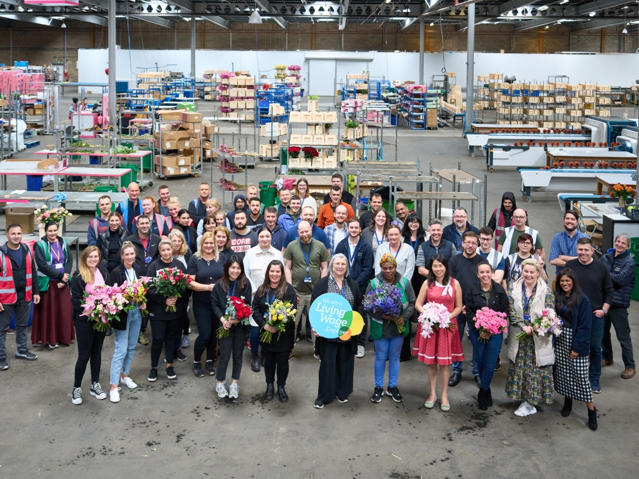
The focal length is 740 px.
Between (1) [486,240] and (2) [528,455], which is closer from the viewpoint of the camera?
(2) [528,455]

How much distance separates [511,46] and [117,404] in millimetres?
46580

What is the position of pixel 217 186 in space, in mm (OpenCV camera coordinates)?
(-2225, -1158, 16109)

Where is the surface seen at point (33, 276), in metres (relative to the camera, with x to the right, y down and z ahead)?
(-2.92, 0.38, 7.50)

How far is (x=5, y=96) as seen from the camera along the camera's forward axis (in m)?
26.6

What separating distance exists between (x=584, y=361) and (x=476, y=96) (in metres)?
30.3

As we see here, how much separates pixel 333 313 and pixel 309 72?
36363mm

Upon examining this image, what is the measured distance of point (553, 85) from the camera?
30633 mm

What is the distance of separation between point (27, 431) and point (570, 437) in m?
4.48

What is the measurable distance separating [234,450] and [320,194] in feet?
24.3

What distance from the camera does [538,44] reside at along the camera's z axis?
4875 centimetres

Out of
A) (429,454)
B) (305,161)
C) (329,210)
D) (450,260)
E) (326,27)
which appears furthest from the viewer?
(326,27)

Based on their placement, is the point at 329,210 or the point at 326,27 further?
the point at 326,27

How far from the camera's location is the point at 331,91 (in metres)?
42.1

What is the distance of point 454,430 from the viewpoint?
6.23 metres

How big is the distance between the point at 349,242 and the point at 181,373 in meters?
2.16

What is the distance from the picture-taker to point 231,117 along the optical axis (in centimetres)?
3198

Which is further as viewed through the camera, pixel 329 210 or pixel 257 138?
pixel 257 138

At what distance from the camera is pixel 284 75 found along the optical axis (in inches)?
1254

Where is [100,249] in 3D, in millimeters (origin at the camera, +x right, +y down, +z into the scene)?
(-2492, 119, 8362)

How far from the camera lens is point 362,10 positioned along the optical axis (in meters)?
35.1

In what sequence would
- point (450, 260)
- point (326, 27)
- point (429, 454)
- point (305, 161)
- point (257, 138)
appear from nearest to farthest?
point (429, 454)
point (450, 260)
point (305, 161)
point (257, 138)
point (326, 27)

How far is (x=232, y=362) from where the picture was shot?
22.8 feet
